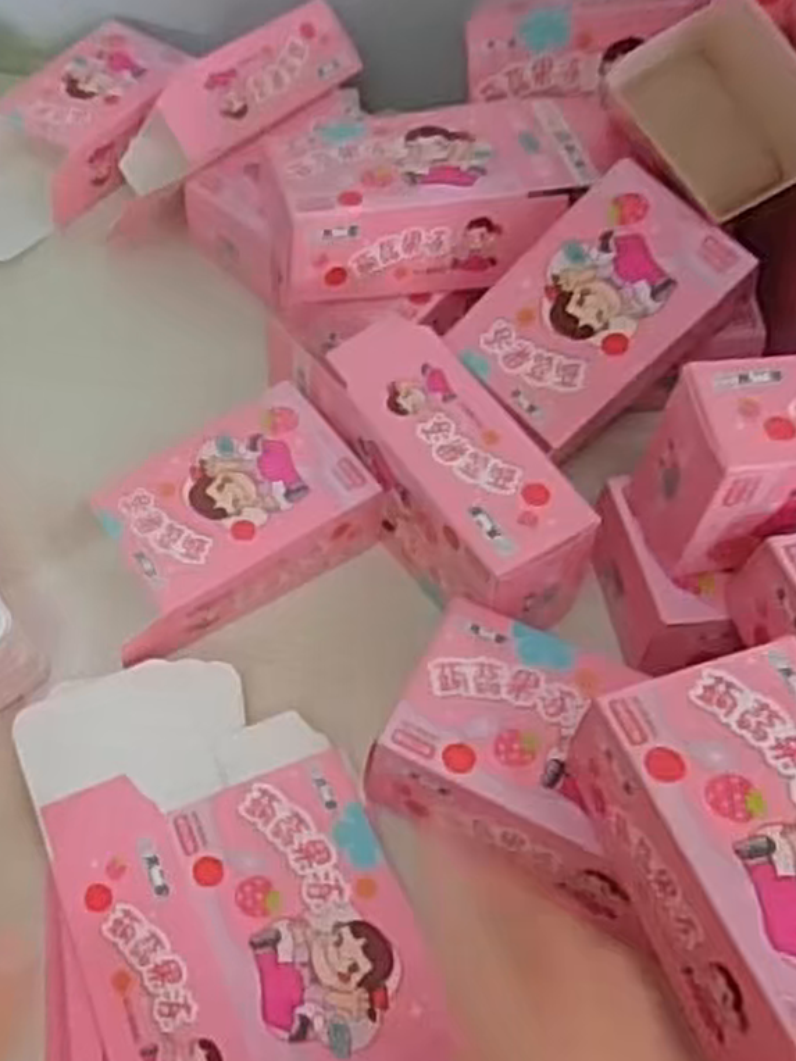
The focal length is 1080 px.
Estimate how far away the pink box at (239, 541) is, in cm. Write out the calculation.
Edge pixels: (122, 652), (383, 512)
True size ~ 12.4 cm
Apparent size = sqrt((383 - 122)**2 + (652 - 512)**2) = 296 px
Distance from the camera = focal length * true size / apparent size = 1080 * 12.4 / 296 = 45.2 cm
